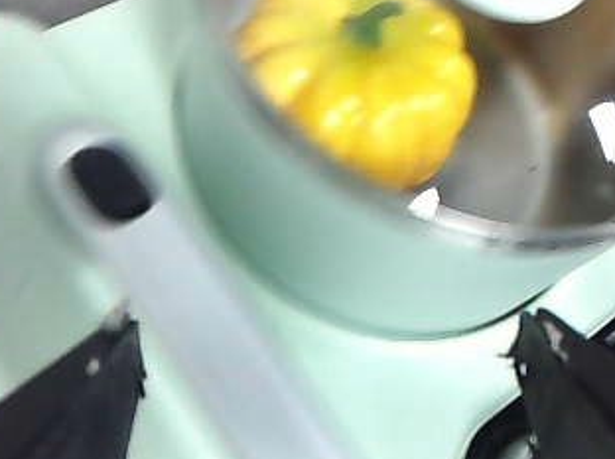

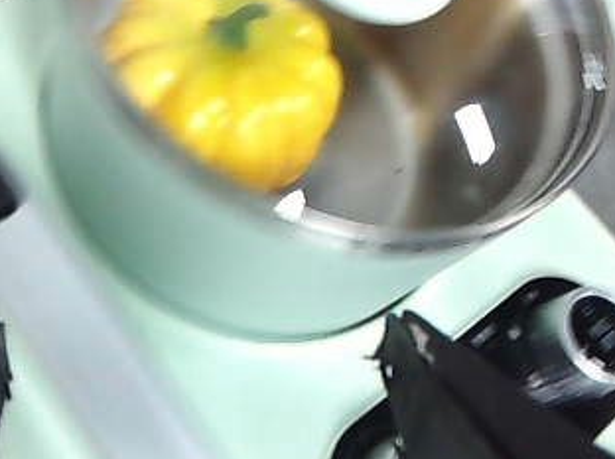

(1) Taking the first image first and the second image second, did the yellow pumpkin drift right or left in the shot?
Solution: Left
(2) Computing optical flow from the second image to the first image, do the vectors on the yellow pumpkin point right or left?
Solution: Right
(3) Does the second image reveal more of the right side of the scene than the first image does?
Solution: Yes
